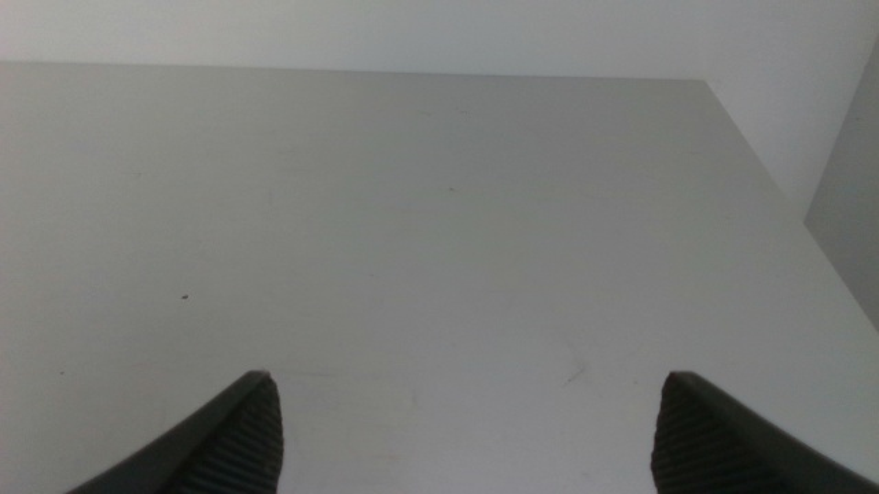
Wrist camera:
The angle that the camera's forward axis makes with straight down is 54°.
